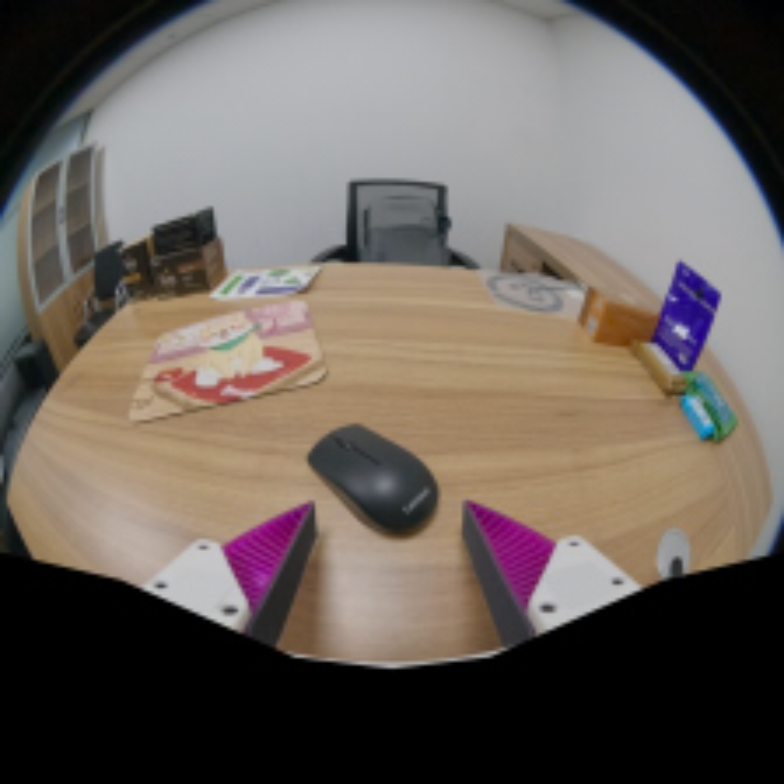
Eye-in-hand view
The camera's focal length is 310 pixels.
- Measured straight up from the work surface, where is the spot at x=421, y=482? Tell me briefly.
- It's 30 mm up.
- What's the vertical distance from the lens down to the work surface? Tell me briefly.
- It's 213 mm up.
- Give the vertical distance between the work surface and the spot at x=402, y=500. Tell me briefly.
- Its height is 30 mm.
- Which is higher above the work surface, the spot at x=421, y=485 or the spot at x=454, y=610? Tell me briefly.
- The spot at x=421, y=485 is higher.
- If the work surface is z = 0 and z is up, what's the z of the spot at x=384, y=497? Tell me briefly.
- It's 29 mm up.
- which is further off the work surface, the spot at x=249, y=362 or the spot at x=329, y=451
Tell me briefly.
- The spot at x=329, y=451 is higher.
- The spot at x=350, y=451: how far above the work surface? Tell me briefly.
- It's 26 mm up.
